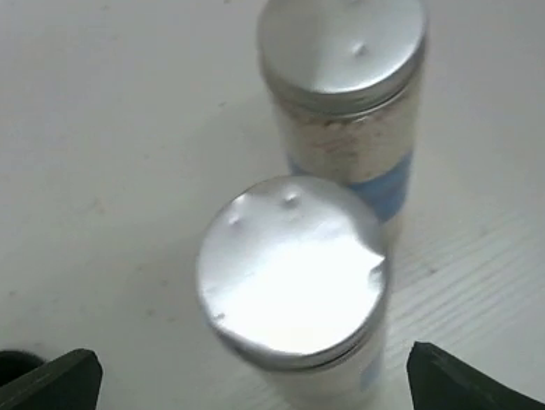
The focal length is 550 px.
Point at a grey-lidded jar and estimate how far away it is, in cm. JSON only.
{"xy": [341, 34], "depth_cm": 18.3}
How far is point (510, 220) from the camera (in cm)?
30.7
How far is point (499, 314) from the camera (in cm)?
29.2
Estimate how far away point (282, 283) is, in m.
0.158
